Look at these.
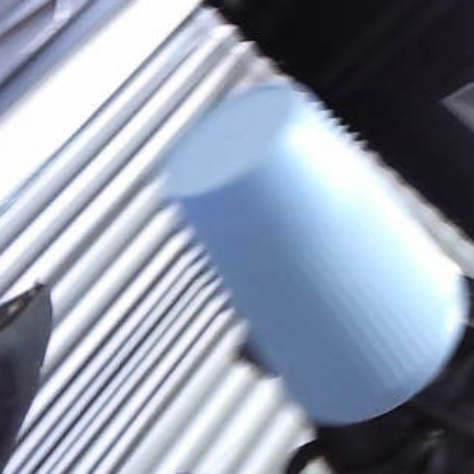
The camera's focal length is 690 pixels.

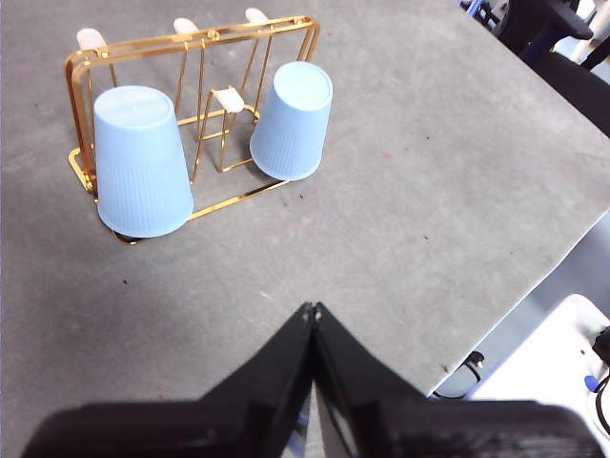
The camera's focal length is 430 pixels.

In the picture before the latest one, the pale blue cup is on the right.
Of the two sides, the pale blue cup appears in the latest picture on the left.
